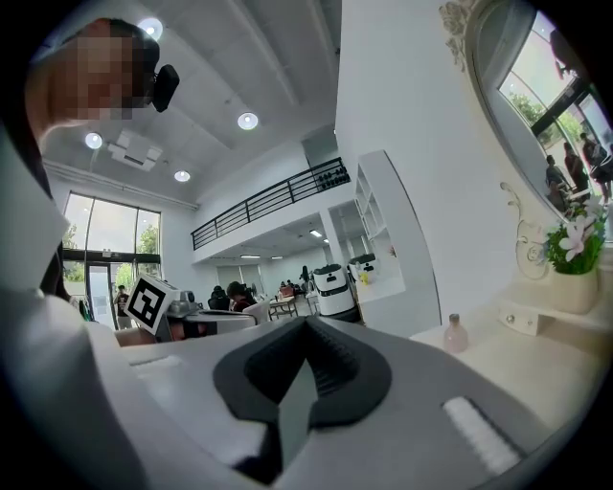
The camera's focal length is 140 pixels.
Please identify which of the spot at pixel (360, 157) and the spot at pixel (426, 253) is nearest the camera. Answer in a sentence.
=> The spot at pixel (426, 253) is nearer the lens.
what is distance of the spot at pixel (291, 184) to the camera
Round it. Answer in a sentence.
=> I'd estimate 13 ft.
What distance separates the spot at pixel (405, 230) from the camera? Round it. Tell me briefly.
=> 3 ft from the camera.
